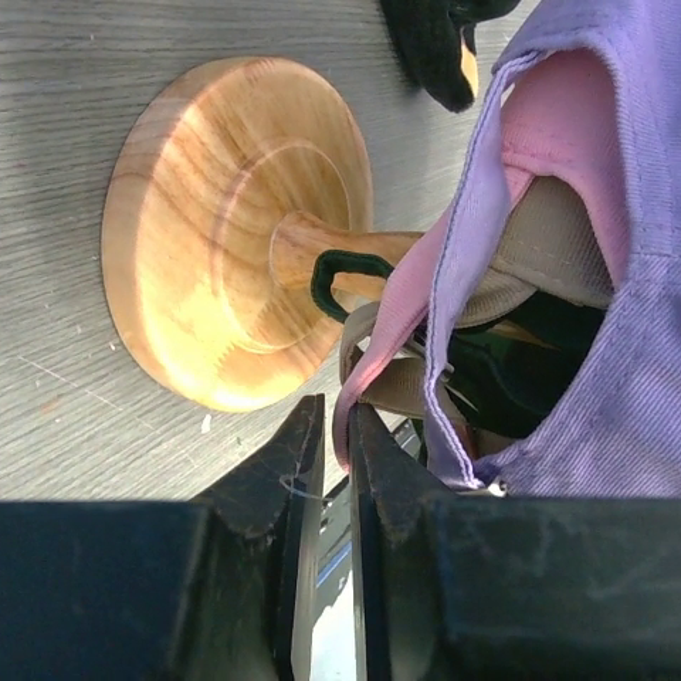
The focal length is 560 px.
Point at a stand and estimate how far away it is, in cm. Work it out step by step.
Location: (222, 229)
Edges: (183, 396), (284, 58)
Span in pixels = √((284 - 183)² + (396 - 58)²) = 353 px
Actual span ≈ 14.2 cm
Distance from the camera = focal length × actual span / span in pixels = 560 × 14.2 / 353 = 22.5 cm
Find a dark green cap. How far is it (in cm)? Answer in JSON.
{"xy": [534, 345], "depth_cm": 16.5}
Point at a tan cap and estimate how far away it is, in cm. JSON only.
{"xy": [555, 239], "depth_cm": 13.4}
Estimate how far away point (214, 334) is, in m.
0.224
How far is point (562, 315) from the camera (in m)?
0.154
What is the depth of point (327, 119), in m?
0.248
